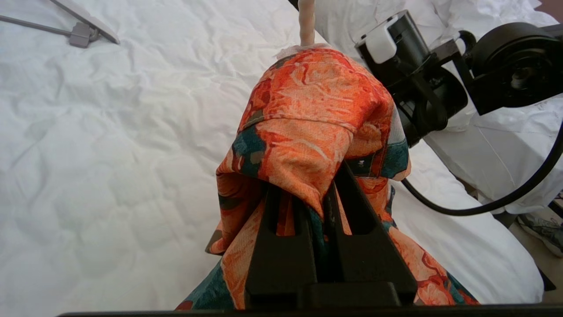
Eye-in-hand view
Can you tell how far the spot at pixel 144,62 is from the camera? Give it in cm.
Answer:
52.1 centimetres.
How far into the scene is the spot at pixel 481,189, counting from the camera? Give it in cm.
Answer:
101.1 centimetres.
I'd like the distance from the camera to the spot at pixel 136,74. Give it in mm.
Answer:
502 millimetres.
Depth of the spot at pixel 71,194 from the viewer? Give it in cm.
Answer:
37.1 centimetres.
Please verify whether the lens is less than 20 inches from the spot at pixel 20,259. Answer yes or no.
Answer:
Yes.
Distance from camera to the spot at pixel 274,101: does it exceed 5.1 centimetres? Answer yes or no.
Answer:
Yes.
